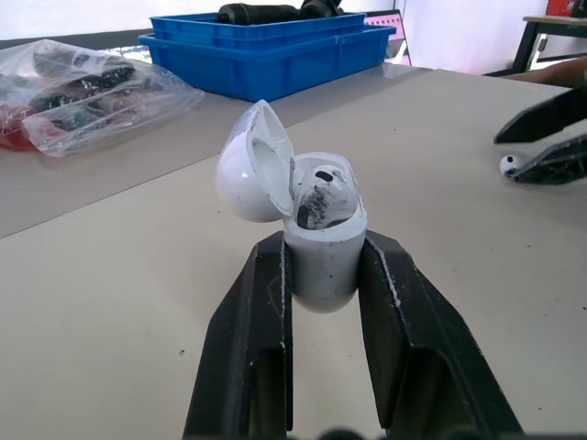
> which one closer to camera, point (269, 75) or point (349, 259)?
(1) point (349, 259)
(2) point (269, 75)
1
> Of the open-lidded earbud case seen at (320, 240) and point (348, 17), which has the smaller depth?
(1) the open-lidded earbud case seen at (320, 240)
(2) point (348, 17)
1
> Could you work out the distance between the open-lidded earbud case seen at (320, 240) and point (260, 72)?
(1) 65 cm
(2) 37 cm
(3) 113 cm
2
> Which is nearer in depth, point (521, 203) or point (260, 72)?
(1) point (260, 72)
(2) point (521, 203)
2
